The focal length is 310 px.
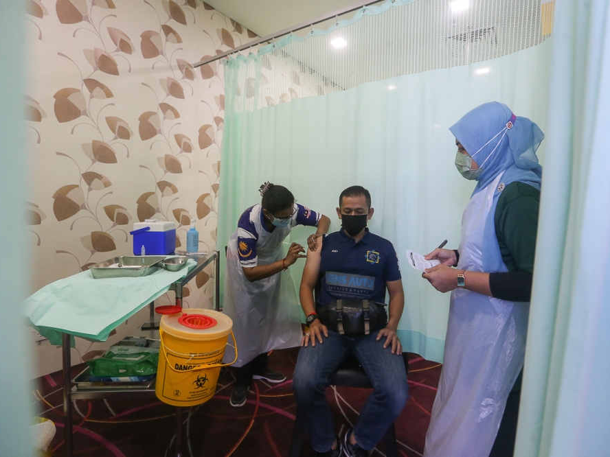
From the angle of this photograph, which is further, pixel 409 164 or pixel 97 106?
pixel 97 106

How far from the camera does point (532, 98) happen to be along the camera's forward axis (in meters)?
1.23

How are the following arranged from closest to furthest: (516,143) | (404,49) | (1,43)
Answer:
1. (1,43)
2. (516,143)
3. (404,49)

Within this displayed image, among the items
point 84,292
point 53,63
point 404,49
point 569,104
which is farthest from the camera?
point 53,63

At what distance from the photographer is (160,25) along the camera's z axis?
2.27 meters

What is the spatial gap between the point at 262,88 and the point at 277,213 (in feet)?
3.28

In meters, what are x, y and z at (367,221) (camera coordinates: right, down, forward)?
(0.31, -0.04, 1.55)

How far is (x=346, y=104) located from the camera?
5.76ft

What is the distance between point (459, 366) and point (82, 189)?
87.7 inches

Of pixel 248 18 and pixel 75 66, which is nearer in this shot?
pixel 75 66

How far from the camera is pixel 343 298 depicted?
56.9 inches

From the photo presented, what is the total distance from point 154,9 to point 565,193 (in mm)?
2738

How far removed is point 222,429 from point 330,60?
1.97 meters

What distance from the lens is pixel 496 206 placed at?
91cm

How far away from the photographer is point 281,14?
2.53 metres

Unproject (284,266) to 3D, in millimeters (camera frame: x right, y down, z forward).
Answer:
(-109, 207, 1681)

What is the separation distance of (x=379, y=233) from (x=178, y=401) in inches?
46.5

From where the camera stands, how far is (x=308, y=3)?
7.70ft

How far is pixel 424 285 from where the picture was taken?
5.14 feet

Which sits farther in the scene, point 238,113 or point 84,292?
point 238,113

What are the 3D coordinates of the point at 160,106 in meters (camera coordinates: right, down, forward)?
(-1.07, -0.91, 2.32)

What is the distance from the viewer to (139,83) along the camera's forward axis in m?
2.19

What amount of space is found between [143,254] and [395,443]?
1.60 meters
